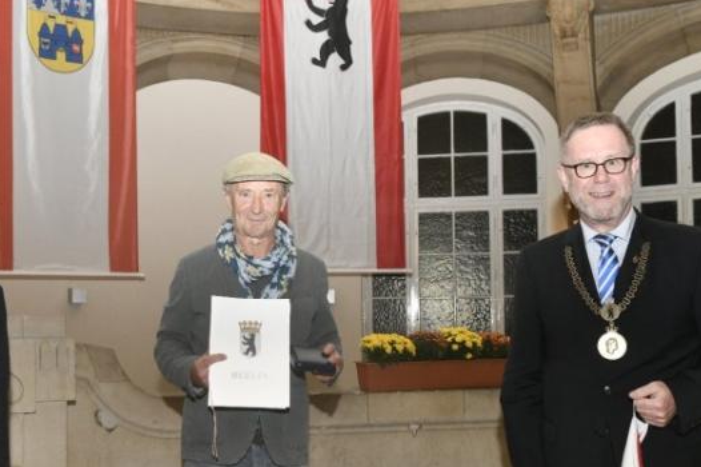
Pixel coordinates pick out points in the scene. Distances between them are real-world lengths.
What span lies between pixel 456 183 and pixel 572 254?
8.23m

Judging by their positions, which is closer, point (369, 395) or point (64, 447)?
point (64, 447)

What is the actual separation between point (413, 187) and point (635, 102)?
95.3 inches

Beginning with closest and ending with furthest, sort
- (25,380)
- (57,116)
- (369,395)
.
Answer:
1. (25,380)
2. (369,395)
3. (57,116)

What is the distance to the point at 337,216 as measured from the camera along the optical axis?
21.7ft

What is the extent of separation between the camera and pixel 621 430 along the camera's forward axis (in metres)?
2.10

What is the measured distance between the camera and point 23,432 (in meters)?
3.64

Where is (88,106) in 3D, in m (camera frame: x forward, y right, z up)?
(6.28, -1.78, 0.87)

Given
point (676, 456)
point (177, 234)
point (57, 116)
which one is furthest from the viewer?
point (177, 234)

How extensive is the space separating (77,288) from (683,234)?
7.73 m

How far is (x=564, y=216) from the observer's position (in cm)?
987

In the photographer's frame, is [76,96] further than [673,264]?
Yes

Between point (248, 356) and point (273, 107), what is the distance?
4.31 metres

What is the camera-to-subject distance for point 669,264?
2.19m

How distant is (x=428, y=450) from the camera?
485cm

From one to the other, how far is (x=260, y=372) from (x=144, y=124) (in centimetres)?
744

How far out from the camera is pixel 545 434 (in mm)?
2223

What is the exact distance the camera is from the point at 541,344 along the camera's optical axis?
7.56 feet

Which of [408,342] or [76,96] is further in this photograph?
[76,96]

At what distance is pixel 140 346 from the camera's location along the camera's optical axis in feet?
31.0

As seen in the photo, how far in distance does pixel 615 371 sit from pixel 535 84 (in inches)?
328

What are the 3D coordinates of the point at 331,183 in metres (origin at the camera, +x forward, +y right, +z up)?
(6.67, -0.14, 0.35)

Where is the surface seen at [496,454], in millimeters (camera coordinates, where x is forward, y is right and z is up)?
(4946, 774, -1176)
